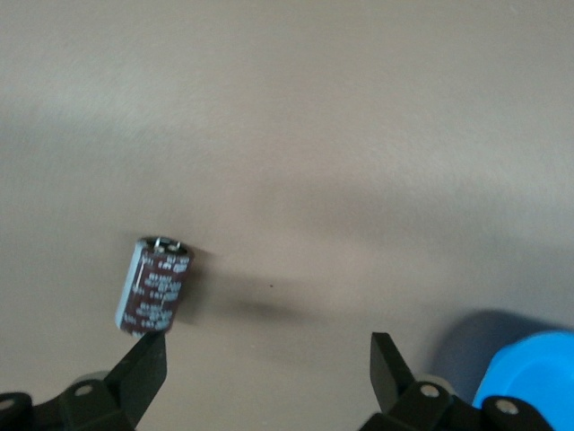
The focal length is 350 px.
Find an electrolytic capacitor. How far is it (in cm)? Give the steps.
Location: (154, 285)
Opposite edges: (138, 337), (168, 238)
Span in the image = sqrt((168 - 138)^2 + (337 - 238)^2) = 103 px
Real span ≈ 5.3 cm
Depth = focal length * real span / span in the image = 350 * 5.3 / 103 = 18.0 cm
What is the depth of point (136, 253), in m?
0.172
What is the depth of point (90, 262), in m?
0.198
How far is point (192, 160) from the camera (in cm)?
18.9
